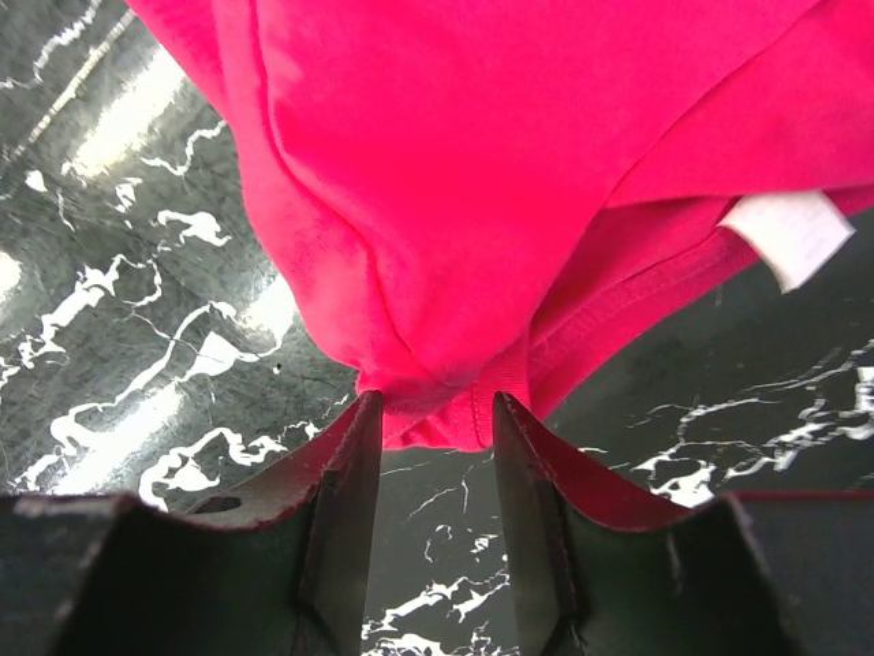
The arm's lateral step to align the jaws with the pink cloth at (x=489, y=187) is 1.4 cm right.
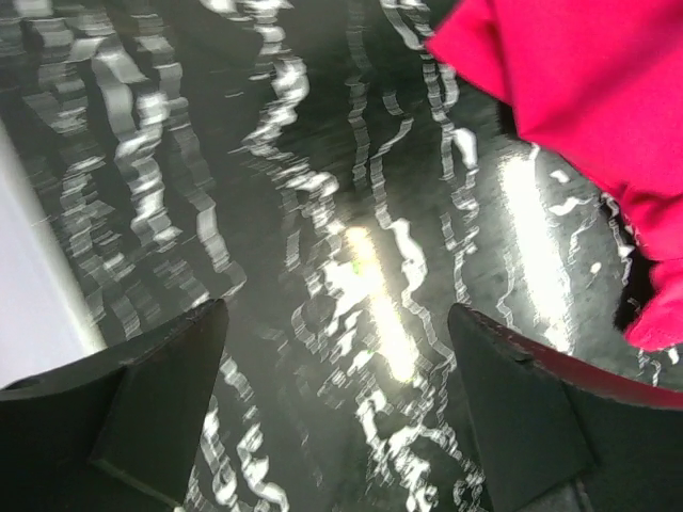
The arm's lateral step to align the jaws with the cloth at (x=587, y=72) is 14.6 cm right.
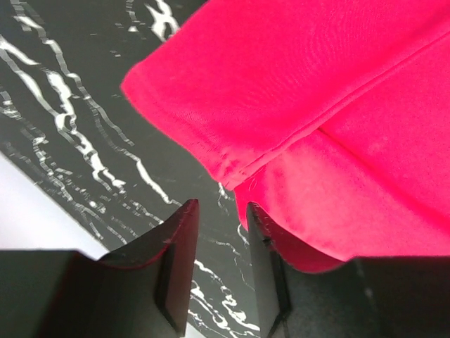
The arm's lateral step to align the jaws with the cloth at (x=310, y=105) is 4.8 cm right.
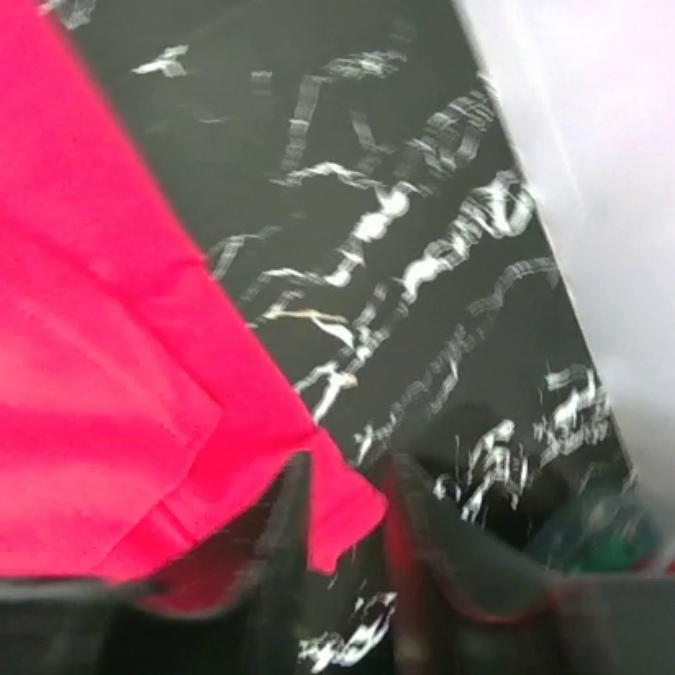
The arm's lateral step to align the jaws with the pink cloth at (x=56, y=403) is 9.5 cm left.
